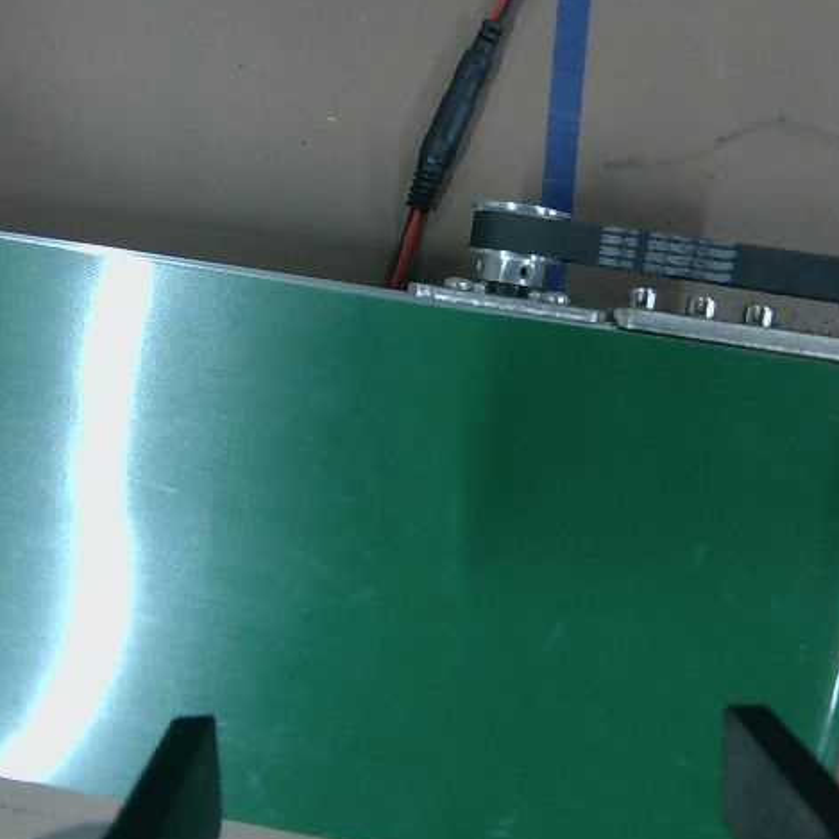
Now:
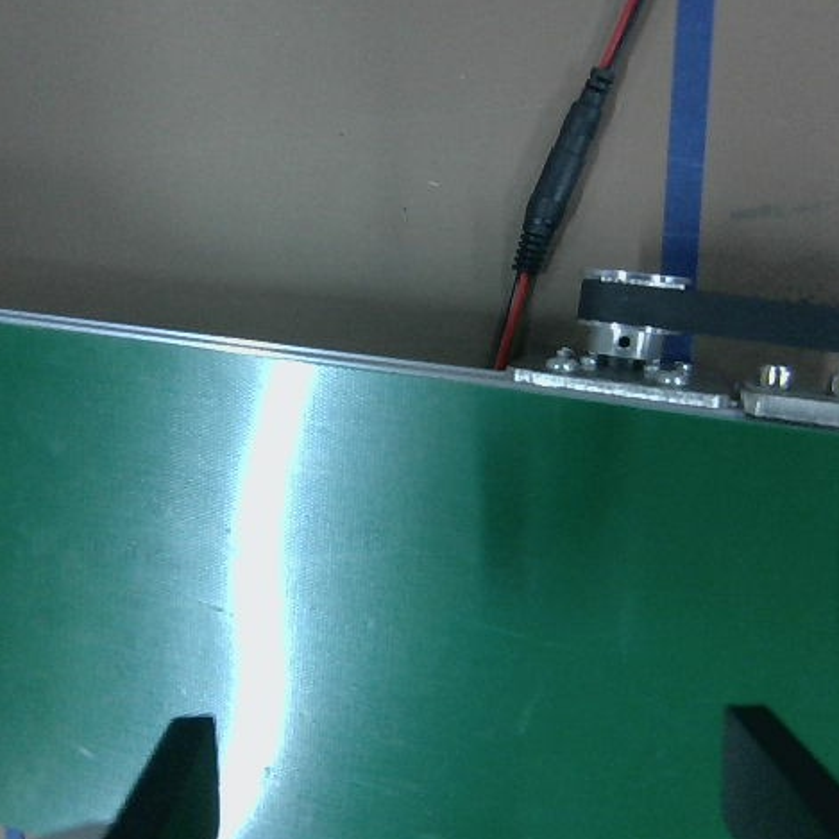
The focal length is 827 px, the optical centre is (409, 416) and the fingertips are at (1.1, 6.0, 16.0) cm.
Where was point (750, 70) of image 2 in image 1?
[622, 35]
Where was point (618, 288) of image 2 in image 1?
[507, 218]
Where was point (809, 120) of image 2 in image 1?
[670, 84]
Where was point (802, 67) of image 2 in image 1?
[666, 36]
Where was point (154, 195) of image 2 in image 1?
[40, 113]
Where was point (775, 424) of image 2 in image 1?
[644, 336]
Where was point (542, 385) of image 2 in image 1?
[442, 299]
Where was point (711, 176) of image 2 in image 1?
[586, 129]
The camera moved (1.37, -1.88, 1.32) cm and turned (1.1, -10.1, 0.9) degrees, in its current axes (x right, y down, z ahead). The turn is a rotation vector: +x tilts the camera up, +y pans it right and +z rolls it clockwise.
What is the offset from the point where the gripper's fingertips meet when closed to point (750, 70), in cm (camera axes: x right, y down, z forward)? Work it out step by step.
Same point in image 1: (622, 35)
Lens distortion: small
Corrected for the turn = (622, 35) rotated by (-1.1, 10.1, -0.9) degrees = (777, 26)
Parallax in y = 26 - 70 = -44 px
Pixels from centre = 26 - 416 = -390 px
Depth = (focal length * move down - pixels from centre * move ahead) / parallax = (827 * (-1.88) - (-390) * 1.32) / (-44) = (-1554.76 - (-514.8)) / (-44) = -1039.96 / (-44) = 23.6 cm
Right of the camera = (x - centre x) * depth / focal length = (750 - 409) * 23.6 / 827 = 9.7 cm
Down from the camera = (y - centre y) * depth / focal length = (70 - 416) * 23.6 / 827 = -9.9 cm
Offset = (right, down, depth) - fingertips = (9.7, -9.9, 23.6) - (1.1, 6.0, 16.0) = (8.6, -15.9, 7.6) cm
Between the fingers? no
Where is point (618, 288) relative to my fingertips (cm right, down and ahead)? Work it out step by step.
Same point in image 1: (507, 218)
Lens distortion: small
Corrected for the turn = (507, 218) rotated by (-1.1, 10.1, -0.9) degrees = (656, 225)
Parallax in y = 225 - 288 = -63 px
Pixels from centre = 225 - 416 = -191 px
Depth = (focal length * move down - pixels from centre * move ahead) / parallax = (827 * (-1.88) - (-191) * 1.32) / (-63) = (-1554.76 - (-252.12)) / (-63) = -1302.64 / (-63) = 20.7 cm
Right of the camera = (x - centre x) * depth / focal length = (618 - 409) * 20.7 / 827 = 5.2 cm
Down from the camera = (y - centre y) * depth / focal length = (288 - 416) * 20.7 / 827 = -3.2 cm
Offset = (right, down, depth) - fingertips = (5.2, -3.2, 20.7) - (1.1, 6.0, 16.0) = (4.1, -9.2, 4.7) cm
Between the fingers? no
